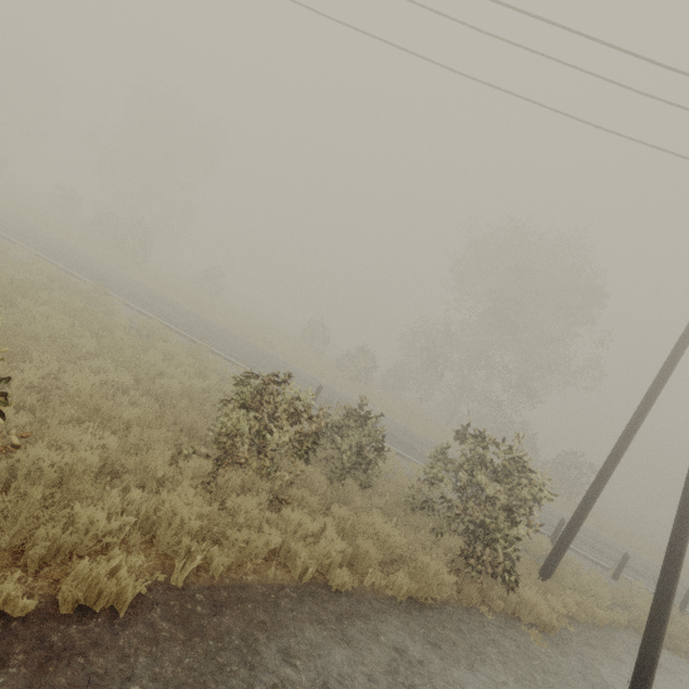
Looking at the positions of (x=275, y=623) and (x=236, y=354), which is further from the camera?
(x=236, y=354)

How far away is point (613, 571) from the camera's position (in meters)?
16.2

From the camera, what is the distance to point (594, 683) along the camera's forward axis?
805cm

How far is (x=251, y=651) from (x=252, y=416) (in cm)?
330

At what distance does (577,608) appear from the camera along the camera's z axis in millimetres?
10623

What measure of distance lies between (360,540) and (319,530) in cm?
73

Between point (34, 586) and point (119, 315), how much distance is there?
10.1 m

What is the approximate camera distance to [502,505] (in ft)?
29.2

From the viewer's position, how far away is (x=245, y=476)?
6.75 m

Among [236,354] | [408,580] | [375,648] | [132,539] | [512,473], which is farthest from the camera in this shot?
[236,354]

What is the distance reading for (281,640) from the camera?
4883 millimetres

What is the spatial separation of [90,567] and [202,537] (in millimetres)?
1930

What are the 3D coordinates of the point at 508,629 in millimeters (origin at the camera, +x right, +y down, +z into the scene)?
(3126, 5433, 8148)

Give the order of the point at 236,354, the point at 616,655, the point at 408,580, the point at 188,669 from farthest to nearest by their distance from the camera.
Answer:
the point at 236,354, the point at 616,655, the point at 408,580, the point at 188,669

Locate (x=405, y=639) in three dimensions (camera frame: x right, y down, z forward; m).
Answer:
(0.89, 4.31, 6.19)

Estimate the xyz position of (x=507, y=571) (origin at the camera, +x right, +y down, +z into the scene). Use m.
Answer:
(3.11, 4.34, 8.11)

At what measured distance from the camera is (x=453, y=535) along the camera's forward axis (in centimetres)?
997

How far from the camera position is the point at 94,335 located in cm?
1010

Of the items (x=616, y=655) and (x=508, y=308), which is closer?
(x=616, y=655)

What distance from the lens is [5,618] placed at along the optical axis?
3431 millimetres

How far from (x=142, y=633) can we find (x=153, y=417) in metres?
3.69
